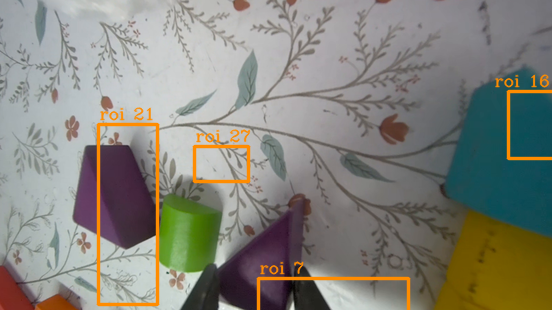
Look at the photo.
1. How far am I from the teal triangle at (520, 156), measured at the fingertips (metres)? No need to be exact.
0.09
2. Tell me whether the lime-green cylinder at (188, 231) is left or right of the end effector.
left
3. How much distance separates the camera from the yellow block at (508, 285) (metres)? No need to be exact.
0.08
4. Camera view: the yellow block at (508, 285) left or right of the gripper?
right
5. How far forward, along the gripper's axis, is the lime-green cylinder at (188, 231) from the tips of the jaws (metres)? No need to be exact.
0.03
